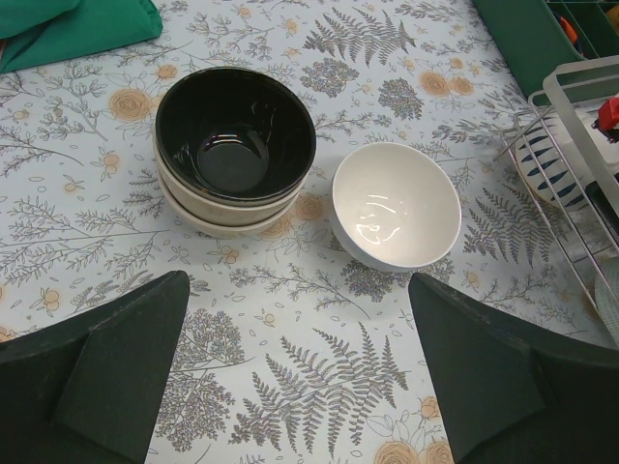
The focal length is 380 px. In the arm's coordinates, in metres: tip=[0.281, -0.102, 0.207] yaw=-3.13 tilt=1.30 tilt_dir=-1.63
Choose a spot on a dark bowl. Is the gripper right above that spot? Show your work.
Dark bowl: at (235, 134)
Where the gripper would land: (247, 345)
Error right in the image ~ -0.026 m
Error up in the image ~ 0.156 m
Image right, in the arm's axes = (cos(yaw), sin(yaw)) = (cos(-3.13), sin(-3.13)) = (-1.000, -0.012)
Image up, in the arm's axes = (-sin(yaw), cos(yaw)) = (0.012, -1.000)
Move = error right * image right + error up * image up = -0.026 * (-1.000, -0.012) + 0.156 * (0.012, -1.000) = (0.028, -0.156) m
Target = tip + move = (0.281, -0.102) + (0.028, -0.156) = (0.309, -0.258) m
Length of the move = sqrt(0.028**2 + (-0.156)**2) = 0.158 m
Lined up (within 0.02 m)? 0.158 >= 0.02, so no
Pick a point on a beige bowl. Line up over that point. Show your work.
Beige bowl: at (216, 213)
Where the gripper would land: (247, 345)
Error right in the image ~ -0.035 m
Error up in the image ~ 0.075 m
Image right, in the arm's axes = (cos(yaw), sin(yaw)) = (cos(-3.13), sin(-3.13)) = (-1.000, -0.012)
Image up, in the arm's axes = (-sin(yaw), cos(yaw)) = (0.012, -1.000)
Move = error right * image right + error up * image up = -0.035 * (-1.000, -0.012) + 0.075 * (0.012, -1.000) = (0.036, -0.075) m
Target = tip + move = (0.281, -0.102) + (0.036, -0.075) = (0.317, -0.177) m
Length of the move = sqrt(0.036**2 + (-0.075)**2) = 0.083 m
Lined up before the move (within 0.02 m)? 0.083 >= 0.02, so no
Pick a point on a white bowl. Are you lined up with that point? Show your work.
White bowl: at (397, 219)
Where the gripper would land: (247, 345)
Error right in the image ~ 0.131 m
Error up in the image ~ 0.115 m
Image right, in the arm's axes = (cos(yaw), sin(yaw)) = (cos(-3.13), sin(-3.13)) = (-1.000, -0.012)
Image up, in the arm's axes = (-sin(yaw), cos(yaw)) = (0.012, -1.000)
Move = error right * image right + error up * image up = 0.131 * (-1.000, -0.012) + 0.115 * (0.012, -1.000) = (-0.130, -0.117) m
Target = tip + move = (0.281, -0.102) + (-0.130, -0.117) = (0.151, -0.219) m
Length of the move = sqrt((-0.130)**2 + (-0.117)**2) = 0.175 m
Lined up (within 0.02 m)? 0.175 >= 0.02, so no
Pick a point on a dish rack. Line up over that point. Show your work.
Dish rack: at (590, 231)
Where the gripper would land: (247, 345)
Error right in the image ~ 0.388 m
Error up in the image ~ 0.138 m
Image right, in the arm's axes = (cos(yaw), sin(yaw)) = (cos(-3.13), sin(-3.13)) = (-1.000, -0.012)
Image up, in the arm's axes = (-sin(yaw), cos(yaw)) = (0.012, -1.000)
Move = error right * image right + error up * image up = 0.388 * (-1.000, -0.012) + 0.138 * (0.012, -1.000) = (-0.386, -0.143) m
Target = tip + move = (0.281, -0.102) + (-0.386, -0.143) = (-0.105, -0.245) m
Length of the move = sqrt((-0.386)**2 + (-0.143)**2) = 0.412 m
Lined up before the move (within 0.02 m)? 0.412 >= 0.02, so no
